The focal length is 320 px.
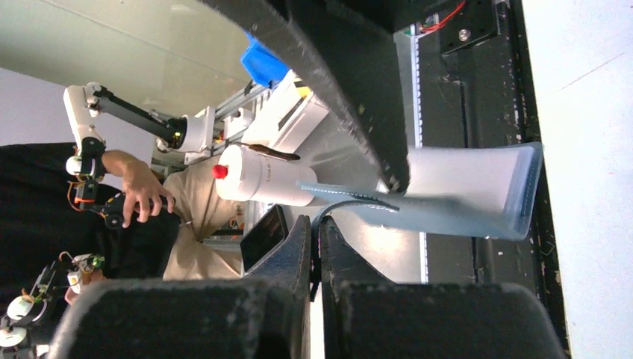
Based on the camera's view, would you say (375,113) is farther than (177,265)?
No

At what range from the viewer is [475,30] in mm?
404

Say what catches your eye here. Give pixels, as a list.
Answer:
- person [153,213]

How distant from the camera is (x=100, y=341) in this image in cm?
3.0

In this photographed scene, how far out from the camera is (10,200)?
736 mm

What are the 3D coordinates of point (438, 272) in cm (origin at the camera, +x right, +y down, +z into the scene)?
(14.7, 11.2, 39.3)

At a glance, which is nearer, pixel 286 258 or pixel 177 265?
pixel 286 258

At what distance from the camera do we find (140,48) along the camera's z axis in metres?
1.42

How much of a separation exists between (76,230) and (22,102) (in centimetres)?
117.5

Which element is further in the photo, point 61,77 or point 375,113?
point 61,77

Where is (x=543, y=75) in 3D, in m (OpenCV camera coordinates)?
(0.246, -0.115, 0.347)

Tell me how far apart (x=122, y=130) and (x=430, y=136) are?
1.66 m

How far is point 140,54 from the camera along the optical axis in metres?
1.45

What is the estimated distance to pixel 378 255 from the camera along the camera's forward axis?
18.36 inches

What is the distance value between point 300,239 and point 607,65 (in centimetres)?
37.4

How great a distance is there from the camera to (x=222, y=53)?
1.50 meters

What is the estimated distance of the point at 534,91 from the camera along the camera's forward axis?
1.154 ft

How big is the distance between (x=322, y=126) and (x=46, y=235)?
71.5cm
